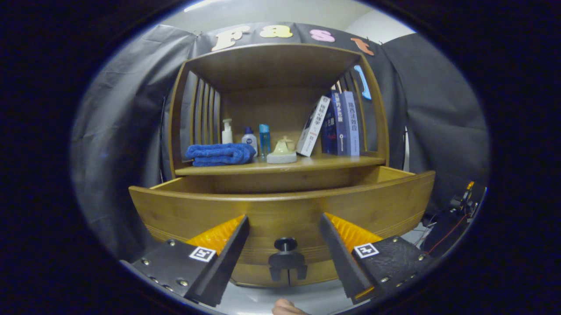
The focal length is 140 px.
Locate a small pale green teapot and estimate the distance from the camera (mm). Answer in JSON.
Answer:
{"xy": [282, 151], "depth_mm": 340}

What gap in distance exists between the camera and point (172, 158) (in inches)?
10.57

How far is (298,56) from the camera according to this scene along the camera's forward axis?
32.1cm

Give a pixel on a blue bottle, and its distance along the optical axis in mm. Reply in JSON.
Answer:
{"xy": [264, 138], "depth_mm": 536}

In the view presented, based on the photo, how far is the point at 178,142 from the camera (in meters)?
0.293

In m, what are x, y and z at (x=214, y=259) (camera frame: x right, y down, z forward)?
(-0.042, 0.067, 0.060)

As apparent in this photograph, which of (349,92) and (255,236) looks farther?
(349,92)

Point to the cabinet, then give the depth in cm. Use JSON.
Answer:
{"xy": [179, 113], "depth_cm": 28.5}

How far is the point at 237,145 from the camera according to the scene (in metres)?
0.337

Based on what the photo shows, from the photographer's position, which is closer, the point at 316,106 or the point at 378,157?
the point at 378,157

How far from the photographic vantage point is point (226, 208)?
13.8 cm

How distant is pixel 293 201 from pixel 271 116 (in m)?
0.555

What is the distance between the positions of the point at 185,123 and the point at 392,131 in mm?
1230

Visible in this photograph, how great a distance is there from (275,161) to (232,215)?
209mm

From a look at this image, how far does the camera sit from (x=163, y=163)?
55.8cm

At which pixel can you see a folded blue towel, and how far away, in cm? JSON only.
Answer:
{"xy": [219, 154], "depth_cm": 32.6}

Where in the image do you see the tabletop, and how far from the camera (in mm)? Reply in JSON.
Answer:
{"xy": [332, 162], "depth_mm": 315}

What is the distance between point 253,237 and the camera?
143 millimetres

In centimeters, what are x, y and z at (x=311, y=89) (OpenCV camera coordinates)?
(13.5, -41.0, 60.0)

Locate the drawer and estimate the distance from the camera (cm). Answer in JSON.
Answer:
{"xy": [385, 205], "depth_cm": 14.4}

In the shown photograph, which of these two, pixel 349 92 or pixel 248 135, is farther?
pixel 248 135

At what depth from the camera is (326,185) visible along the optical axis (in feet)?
1.335

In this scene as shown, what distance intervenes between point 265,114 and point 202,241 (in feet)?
2.029
